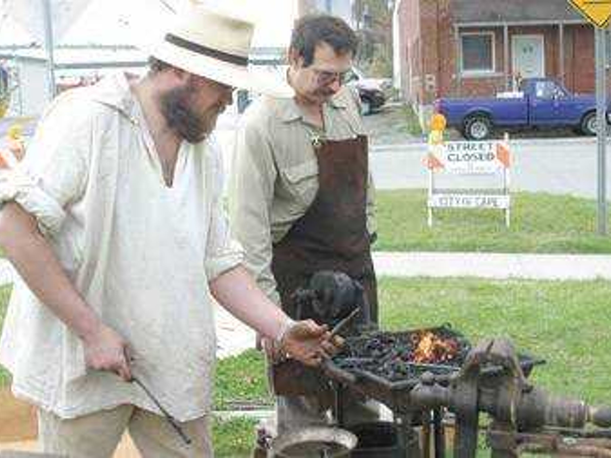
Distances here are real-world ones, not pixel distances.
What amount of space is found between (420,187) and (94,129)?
13.5 metres

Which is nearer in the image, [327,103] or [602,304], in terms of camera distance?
[327,103]

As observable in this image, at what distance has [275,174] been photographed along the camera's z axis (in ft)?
12.9

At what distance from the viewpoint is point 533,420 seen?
254 centimetres

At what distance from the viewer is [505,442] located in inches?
101

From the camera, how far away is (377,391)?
3079 millimetres

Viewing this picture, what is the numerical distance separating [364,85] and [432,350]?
30.9 meters

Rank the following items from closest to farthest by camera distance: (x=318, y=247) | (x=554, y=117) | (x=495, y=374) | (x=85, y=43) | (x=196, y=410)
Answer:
(x=495, y=374), (x=196, y=410), (x=318, y=247), (x=85, y=43), (x=554, y=117)

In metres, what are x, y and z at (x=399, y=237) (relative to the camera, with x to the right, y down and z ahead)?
(0.89, 0.08, 11.05)

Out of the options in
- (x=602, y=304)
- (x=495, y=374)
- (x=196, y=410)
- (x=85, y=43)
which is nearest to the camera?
(x=495, y=374)

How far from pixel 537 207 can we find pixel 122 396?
404 inches

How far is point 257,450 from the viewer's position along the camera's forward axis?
423 centimetres

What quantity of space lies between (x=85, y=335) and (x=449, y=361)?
3.44ft

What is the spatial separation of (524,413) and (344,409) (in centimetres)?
136

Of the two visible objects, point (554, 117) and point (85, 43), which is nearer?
point (85, 43)

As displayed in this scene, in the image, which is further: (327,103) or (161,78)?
(327,103)

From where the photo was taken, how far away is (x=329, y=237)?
405 cm

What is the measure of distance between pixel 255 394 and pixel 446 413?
260cm

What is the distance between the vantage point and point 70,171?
276cm

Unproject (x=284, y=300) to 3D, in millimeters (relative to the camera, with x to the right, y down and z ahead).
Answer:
(-73, 251, 4105)

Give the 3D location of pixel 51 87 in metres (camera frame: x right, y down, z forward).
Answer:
(-2.56, -1.42, 11.81)

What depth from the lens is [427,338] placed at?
138 inches

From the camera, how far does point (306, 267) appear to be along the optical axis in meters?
4.08
